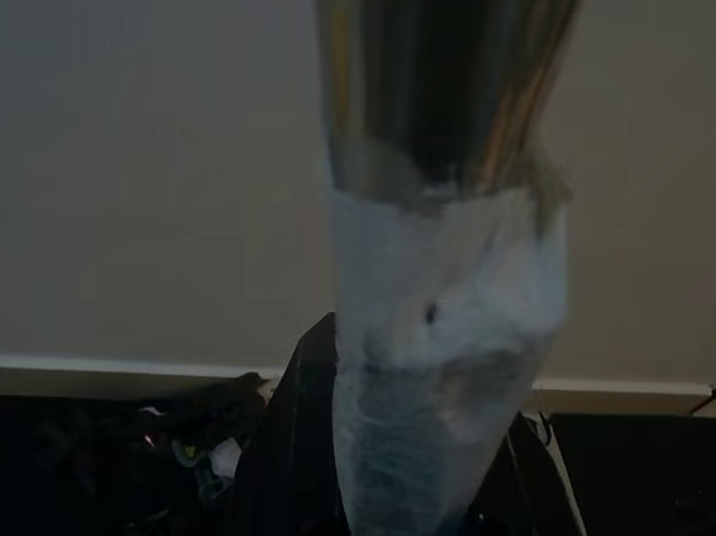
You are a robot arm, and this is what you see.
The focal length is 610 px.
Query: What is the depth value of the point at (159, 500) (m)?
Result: ~0.842 m
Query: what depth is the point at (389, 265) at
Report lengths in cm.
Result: ~6.2 cm
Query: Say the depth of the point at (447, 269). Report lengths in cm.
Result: ~6.1 cm
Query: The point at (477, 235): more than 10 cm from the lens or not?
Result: No
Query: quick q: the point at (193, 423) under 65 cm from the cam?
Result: No
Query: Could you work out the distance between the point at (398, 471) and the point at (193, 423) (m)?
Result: ~0.904 m
